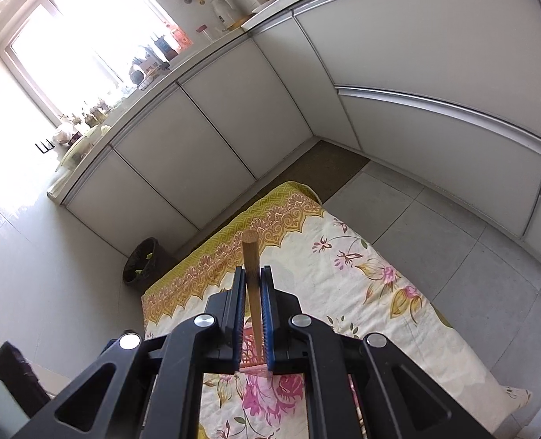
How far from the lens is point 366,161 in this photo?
3.416 feet

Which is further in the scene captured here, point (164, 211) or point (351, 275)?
point (164, 211)

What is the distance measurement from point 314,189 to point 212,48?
0.797 metres

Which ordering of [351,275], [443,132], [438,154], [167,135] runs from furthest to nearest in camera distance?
[167,135]
[438,154]
[443,132]
[351,275]

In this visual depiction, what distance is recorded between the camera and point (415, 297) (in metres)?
0.327

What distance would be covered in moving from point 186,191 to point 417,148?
99.8cm

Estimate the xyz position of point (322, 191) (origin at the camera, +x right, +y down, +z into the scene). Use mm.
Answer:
(240, -128, 1078)

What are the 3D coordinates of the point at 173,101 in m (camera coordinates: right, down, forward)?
(-0.412, -0.509, 0.886)

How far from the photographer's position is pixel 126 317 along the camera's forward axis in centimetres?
81.3

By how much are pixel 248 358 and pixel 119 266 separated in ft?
3.252

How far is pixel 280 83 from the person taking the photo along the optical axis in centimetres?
103.8

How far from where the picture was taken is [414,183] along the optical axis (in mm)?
823

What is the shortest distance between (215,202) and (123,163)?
504mm

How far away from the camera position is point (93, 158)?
2.708 feet

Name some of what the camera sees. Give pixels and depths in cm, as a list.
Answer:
- cloth [355,270]: 42.7 cm
- wooden chopstick [251,270]: 12.1 cm

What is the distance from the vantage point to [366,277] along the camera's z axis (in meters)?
0.402

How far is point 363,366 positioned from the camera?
64mm

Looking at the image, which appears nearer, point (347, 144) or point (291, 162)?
point (347, 144)
